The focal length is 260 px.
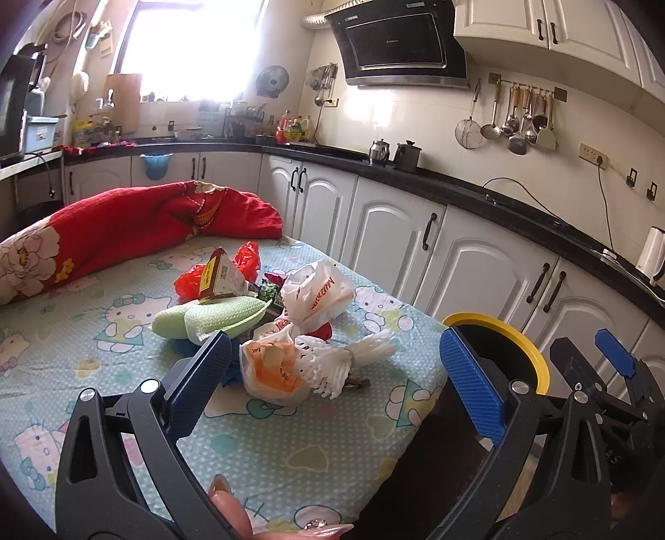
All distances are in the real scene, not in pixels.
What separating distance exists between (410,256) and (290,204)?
2.534 ft

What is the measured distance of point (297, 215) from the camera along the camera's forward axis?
1344mm

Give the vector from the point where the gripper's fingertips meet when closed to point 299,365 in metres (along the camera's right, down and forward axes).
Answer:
(-0.026, 0.047, 0.065)

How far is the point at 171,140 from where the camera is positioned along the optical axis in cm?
137.0

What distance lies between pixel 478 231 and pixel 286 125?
5.221ft

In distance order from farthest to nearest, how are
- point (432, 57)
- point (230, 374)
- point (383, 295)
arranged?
point (432, 57) → point (383, 295) → point (230, 374)

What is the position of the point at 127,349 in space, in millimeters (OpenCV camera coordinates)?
(-229, 96, 207)

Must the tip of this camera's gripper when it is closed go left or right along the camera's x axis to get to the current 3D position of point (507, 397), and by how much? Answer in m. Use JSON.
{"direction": "right", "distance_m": 0.056}

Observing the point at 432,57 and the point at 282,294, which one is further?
the point at 432,57

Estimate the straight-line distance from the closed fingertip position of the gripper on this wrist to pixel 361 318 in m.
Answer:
0.243

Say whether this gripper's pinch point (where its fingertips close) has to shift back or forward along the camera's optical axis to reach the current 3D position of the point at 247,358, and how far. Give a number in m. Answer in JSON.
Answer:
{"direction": "forward", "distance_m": 0.049}

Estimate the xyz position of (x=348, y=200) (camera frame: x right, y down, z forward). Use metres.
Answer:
(0.067, -0.271, 1.056)

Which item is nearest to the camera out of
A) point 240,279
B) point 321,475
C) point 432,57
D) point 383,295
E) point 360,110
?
point 321,475

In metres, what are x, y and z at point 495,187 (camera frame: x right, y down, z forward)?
(0.810, -0.383, 1.045)

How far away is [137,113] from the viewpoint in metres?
1.189

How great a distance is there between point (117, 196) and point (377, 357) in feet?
1.570

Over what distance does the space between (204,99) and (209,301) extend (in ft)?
6.502

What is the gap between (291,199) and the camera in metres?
1.358

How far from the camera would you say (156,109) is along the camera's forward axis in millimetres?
1273

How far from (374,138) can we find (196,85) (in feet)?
4.640

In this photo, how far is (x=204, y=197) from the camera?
1.592ft

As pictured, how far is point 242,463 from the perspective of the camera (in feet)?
0.487

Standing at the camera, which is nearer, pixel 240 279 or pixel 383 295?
pixel 240 279

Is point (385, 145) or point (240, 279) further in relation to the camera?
point (385, 145)

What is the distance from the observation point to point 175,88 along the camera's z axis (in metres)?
1.291

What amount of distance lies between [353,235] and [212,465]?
3.228ft

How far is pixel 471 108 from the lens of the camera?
1012 millimetres
